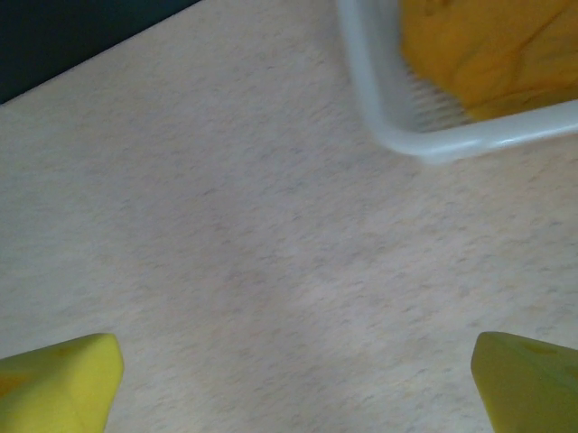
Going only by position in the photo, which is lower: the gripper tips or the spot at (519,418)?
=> In the photo, the spot at (519,418) appears lower than the gripper tips.
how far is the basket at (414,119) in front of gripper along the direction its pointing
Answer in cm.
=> I'd say 25.8 cm.
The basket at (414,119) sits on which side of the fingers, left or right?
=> Right, as far as I can tell.
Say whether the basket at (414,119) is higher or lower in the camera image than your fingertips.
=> The basket at (414,119) is higher in the camera image.
